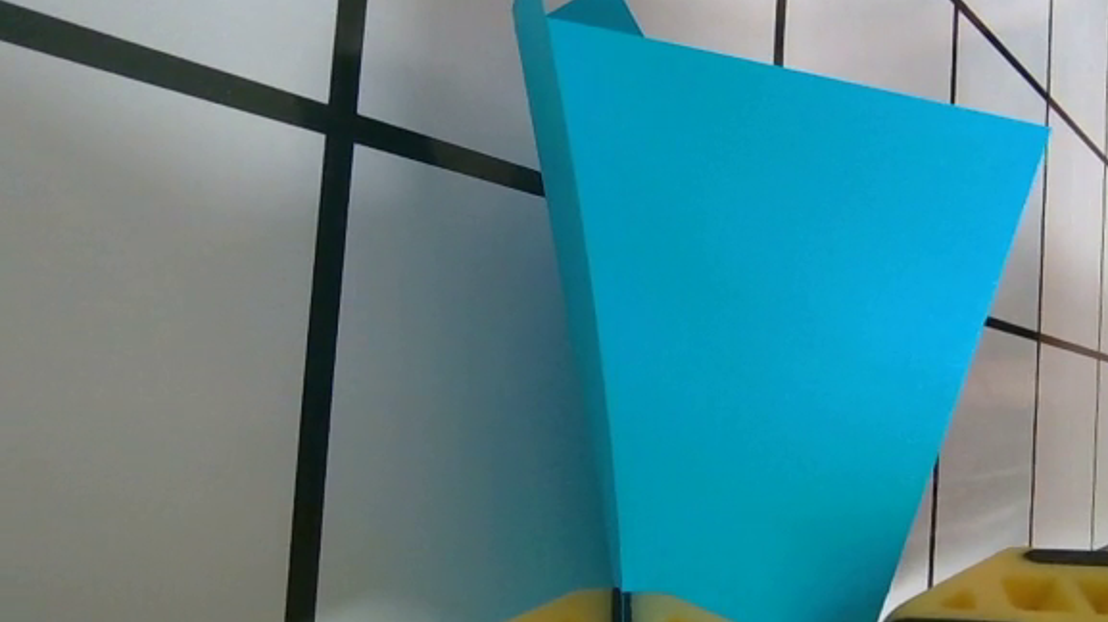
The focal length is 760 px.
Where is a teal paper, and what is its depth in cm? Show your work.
Position in the image: (782, 242)
Edge pixels: (609, 526), (776, 68)
Size in the image = sqrt((776 - 609)**2 + (526 - 68)**2) = 487 px
Physical size ~ 6.7 cm
Distance = focal length * physical size / size in the image = 760 * 6.7 / 487 = 10.5 cm
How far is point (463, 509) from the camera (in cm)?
11.3
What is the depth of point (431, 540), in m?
0.110
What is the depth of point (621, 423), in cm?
10.7
